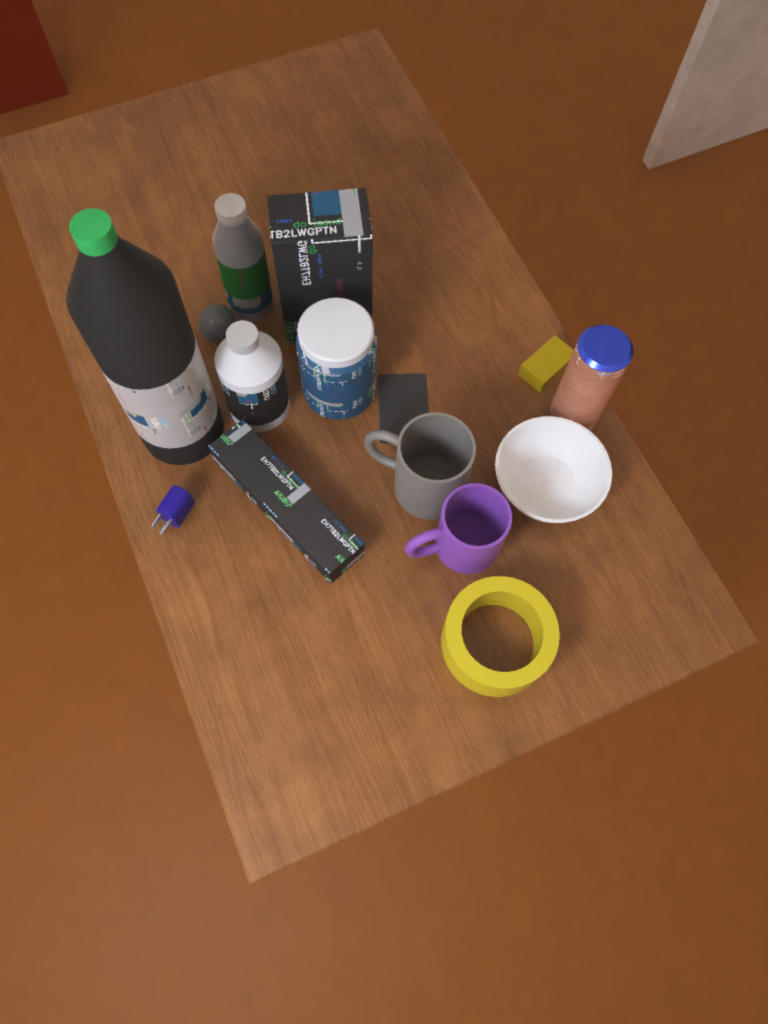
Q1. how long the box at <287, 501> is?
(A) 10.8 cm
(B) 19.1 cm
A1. B

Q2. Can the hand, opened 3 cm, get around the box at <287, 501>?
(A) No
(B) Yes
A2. A

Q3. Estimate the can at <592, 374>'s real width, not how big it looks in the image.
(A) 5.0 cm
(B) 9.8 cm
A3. A

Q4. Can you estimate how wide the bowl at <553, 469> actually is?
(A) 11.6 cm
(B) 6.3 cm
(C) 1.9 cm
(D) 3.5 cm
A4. A

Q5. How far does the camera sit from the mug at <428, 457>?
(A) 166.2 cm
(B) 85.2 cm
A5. B

